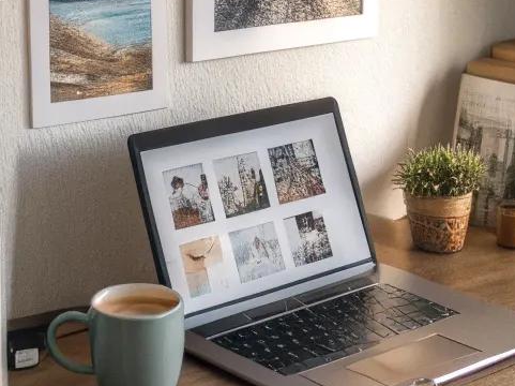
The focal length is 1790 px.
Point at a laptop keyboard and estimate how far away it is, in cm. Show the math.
Position in the image: (323, 328)
Edge pixels: (214, 344), (451, 308)
Apparent size = √((451 − 214)² + (344 − 308)²) = 240 px
True size ≈ 20.7 cm
Depth = focal length × true size ÷ apparent size = 1790 × 20.7 ÷ 240 = 154.4 cm
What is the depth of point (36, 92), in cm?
155.2
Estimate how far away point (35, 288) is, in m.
1.58
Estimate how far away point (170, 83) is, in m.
1.65
